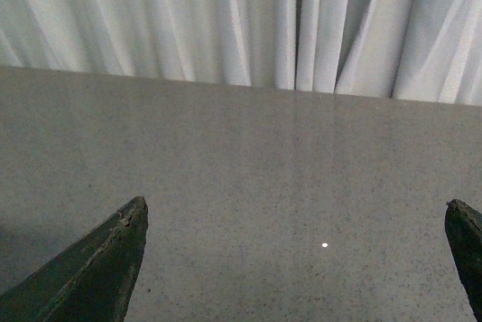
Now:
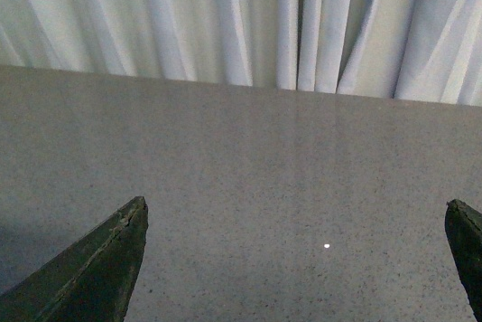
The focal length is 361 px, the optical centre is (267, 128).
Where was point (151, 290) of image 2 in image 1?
[149, 290]
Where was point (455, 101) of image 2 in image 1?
[452, 101]
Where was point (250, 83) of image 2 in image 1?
[248, 83]
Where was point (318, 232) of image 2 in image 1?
[316, 232]
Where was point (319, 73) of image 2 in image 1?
[317, 73]
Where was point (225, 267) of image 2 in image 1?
[223, 266]
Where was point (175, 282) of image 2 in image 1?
[173, 281]
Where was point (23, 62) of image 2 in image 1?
[21, 63]
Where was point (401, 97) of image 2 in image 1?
[398, 96]
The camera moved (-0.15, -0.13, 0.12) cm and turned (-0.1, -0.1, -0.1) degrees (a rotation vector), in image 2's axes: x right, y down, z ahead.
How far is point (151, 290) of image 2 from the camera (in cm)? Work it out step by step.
Match in image 1: (149, 290)
Lens distortion: small
Without the rotation = (149, 290) rotated by (0.1, 0.1, 0.1) degrees = (150, 289)
Disparity in x = 150 - 151 = -1 px, too small to triangulate
Depth by eye ≈ 33.7 cm
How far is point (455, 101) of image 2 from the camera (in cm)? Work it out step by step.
Match in image 1: (452, 101)
Lens distortion: small
Without the rotation = (452, 101) rotated by (0.1, 0.1, 0.1) degrees = (453, 101)
Disparity in x = 453 - 455 = -2 px, too small to triangulate
Depth by eye ≈ 61.3 cm
